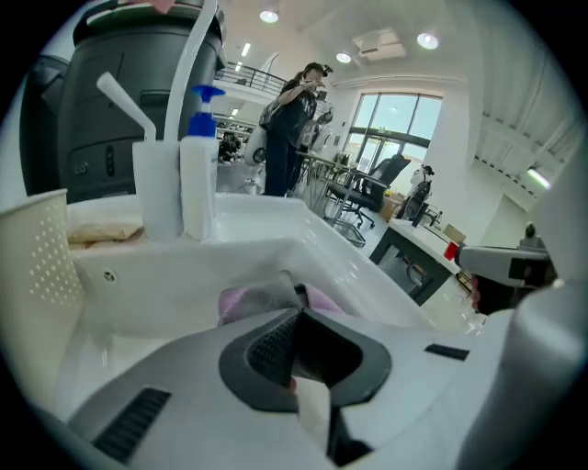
How far away from the viewer does the point at (197, 274) sit, in inches? Number only.
=> 6.4
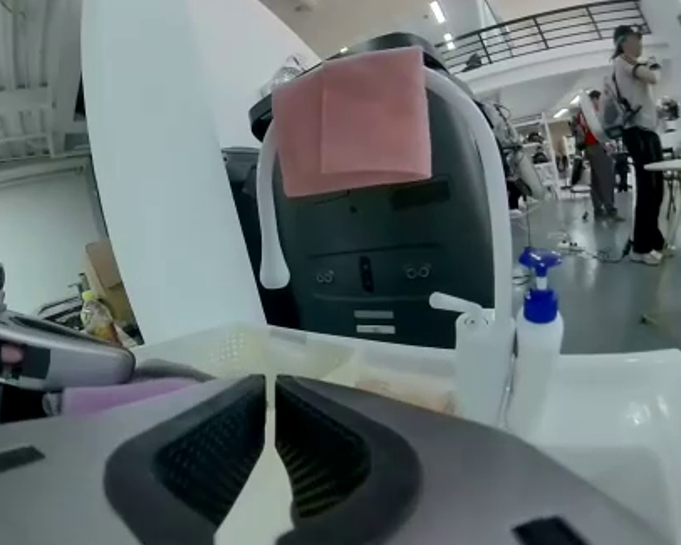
How far away from the viewer does the point at (54, 203) sit, in inches? Number only.
=> 73.2
